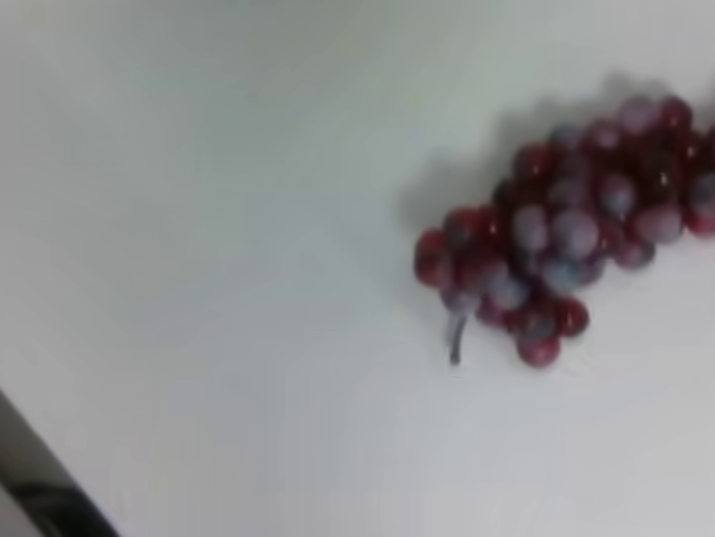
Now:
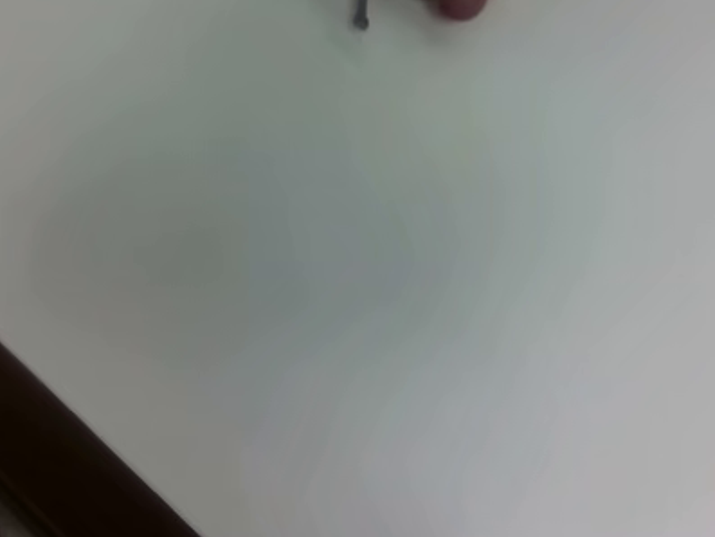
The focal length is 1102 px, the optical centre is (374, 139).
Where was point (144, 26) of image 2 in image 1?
[282, 334]
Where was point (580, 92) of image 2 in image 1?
[630, 436]
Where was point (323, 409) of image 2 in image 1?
out of view
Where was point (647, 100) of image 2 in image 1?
[685, 450]
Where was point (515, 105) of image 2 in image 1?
[576, 441]
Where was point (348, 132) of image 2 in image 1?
[438, 450]
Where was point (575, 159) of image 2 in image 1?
[619, 497]
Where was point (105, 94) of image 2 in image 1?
[248, 394]
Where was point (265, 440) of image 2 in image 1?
out of view
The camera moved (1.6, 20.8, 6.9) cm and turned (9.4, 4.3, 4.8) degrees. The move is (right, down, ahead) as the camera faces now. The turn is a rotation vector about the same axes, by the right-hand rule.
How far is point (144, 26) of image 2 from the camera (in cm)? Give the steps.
Match in image 1: (282, 334)
Lens distortion: small
With the camera's turn undone = (282, 334) rotated by (-9.4, -4.3, -4.8) degrees = (217, 542)
Parallax in y = 542 - 26 = 516 px
Pixels from centre = 542 - 139 = 403 px
Depth = (focal length * move down - pixels from centre * move ahead) / parallax = (1102 * 20.8 - 403 * 6.9) / 516 = (22921.6 - 2780.7) / 516 = 20140.9 / 516 = 39.0 cm
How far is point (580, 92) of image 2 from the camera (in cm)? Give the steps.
Match in image 1: (630, 436)
Lens distortion: small
With the camera's turn undone = (630, 436) rotated by (-9.4, -4.3, -4.8) degrees = (589, 613)
Parallax in y = 613 - 92 = 521 px
Pixels from centre = 613 - 139 = 474 px
Depth = (focal length * move down - pixels from centre * move ahead) / parallax = (1102 * 20.8 - 474 * 6.9) / 521 = (22921.6 - 3270.6) / 521 = 19651 / 521 = 37.7 cm
